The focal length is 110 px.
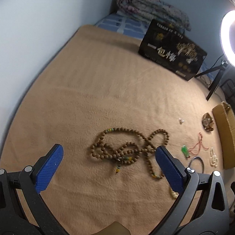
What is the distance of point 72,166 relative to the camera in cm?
15.2

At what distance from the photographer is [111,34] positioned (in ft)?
1.206

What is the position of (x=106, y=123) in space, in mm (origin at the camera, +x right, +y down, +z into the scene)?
(-20, 10, 198)

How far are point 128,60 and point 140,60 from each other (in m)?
0.052

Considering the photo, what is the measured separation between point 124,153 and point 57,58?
0.283 metres

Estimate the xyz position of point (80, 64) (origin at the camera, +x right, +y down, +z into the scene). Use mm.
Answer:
(-92, -132, 245)

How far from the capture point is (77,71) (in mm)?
233

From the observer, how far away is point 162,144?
0.211 meters

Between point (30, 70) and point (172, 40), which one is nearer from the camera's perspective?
point (30, 70)

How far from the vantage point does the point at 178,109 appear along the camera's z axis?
0.271 metres

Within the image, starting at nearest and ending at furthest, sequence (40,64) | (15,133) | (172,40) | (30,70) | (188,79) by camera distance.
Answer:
1. (15,133)
2. (30,70)
3. (40,64)
4. (172,40)
5. (188,79)

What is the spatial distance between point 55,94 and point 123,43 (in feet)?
1.062

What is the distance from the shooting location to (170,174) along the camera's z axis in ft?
0.253

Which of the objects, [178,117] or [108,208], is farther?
[178,117]

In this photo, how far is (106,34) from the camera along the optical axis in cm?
35.2

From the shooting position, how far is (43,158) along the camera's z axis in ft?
0.243

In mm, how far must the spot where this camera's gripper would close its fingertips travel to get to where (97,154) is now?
50

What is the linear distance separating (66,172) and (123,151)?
0.099m

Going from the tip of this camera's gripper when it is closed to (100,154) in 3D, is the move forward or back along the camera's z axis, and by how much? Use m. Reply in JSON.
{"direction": "forward", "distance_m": 0.039}

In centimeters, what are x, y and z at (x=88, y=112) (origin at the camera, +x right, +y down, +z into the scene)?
(-5.2, -0.9, 19.6)

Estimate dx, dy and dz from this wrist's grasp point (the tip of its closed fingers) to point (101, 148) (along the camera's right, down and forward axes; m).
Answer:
(-0.013, 0.020, 0.043)

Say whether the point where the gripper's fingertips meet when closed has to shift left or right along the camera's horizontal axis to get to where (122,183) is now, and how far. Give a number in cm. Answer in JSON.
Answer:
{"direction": "right", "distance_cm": 2.2}

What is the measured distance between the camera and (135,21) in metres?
0.682

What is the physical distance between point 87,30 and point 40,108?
36.8 cm

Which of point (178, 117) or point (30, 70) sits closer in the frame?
point (30, 70)

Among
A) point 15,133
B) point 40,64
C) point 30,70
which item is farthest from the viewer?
point 40,64

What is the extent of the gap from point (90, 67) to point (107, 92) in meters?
0.084
